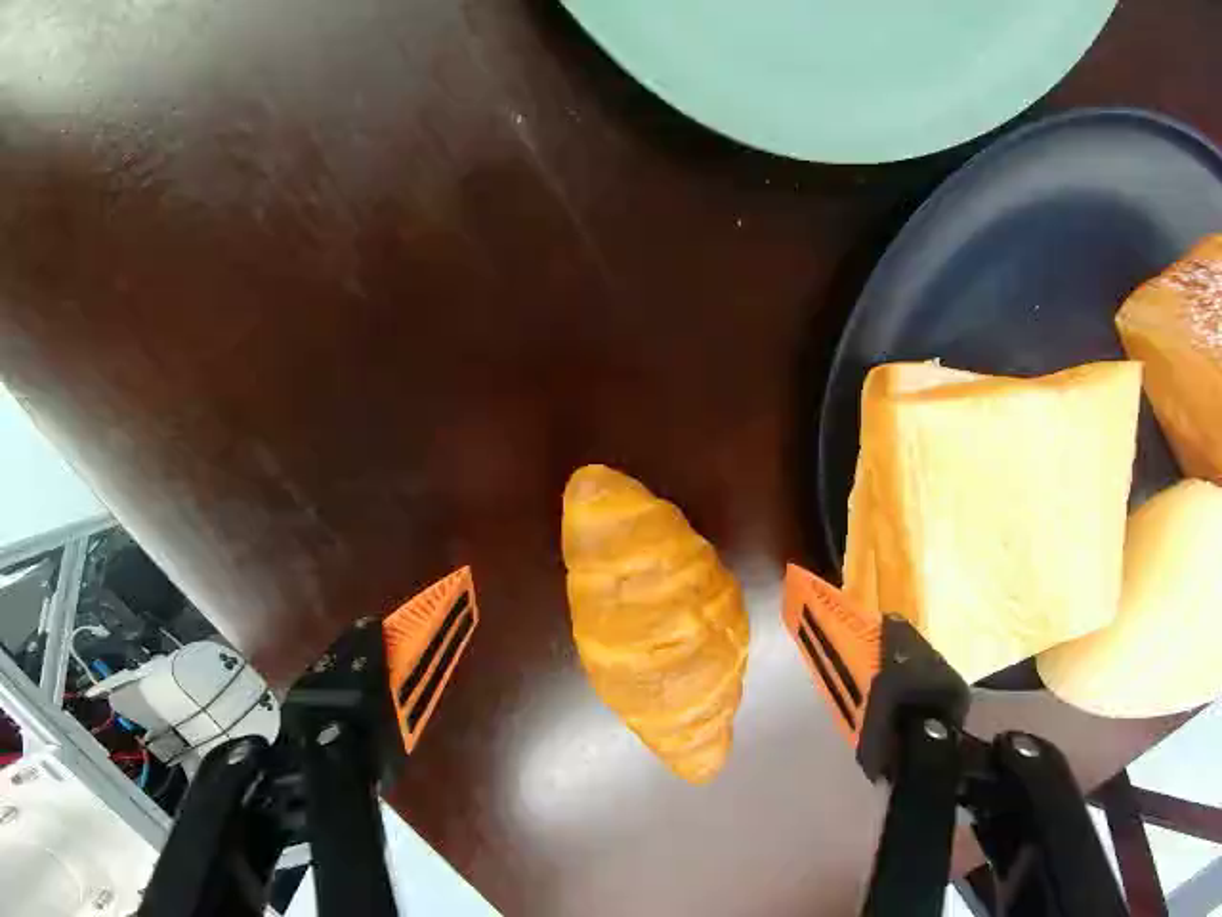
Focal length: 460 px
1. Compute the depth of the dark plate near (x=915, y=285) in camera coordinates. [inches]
Looks like 7.0 in.
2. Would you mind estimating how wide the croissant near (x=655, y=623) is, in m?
Roughly 0.066 m.
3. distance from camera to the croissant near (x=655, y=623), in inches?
6.2 in or so.
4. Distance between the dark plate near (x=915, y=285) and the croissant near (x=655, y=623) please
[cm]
About 16.4 cm, straight-line.
